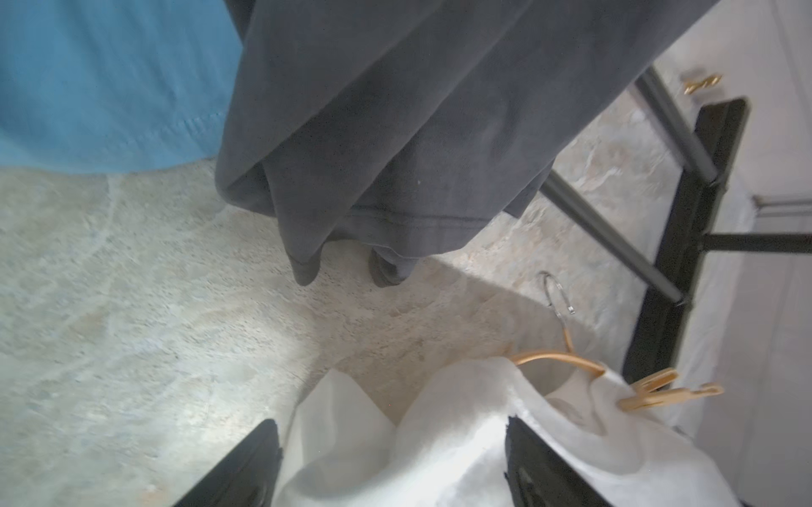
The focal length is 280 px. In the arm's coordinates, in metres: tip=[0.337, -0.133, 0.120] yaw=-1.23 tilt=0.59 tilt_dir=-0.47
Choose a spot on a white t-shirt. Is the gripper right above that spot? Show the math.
White t-shirt: at (461, 421)
Spot straight below the gripper: (326, 334)
Error right in the image ~ 0.040 m
Error up in the image ~ -0.018 m
Image right, in the arm's axes = (cos(yaw), sin(yaw)) = (cos(-1.23), sin(-1.23)) = (0.334, -0.942)
Image up, in the arm's axes = (-sin(yaw), cos(yaw)) = (0.942, 0.334)
Move = error right * image right + error up * image up = 0.040 * (0.334, -0.942) + (-0.018) * (0.942, 0.334) = (-0.004, -0.044) m
New position = tip + move = (0.337, -0.133) + (-0.004, -0.044) = (0.333, -0.177) m
Length of the move = sqrt((-0.004)**2 + (-0.044)**2) = 0.044 m
Lined up (within 0.02 m)? 0.044 >= 0.02, so no
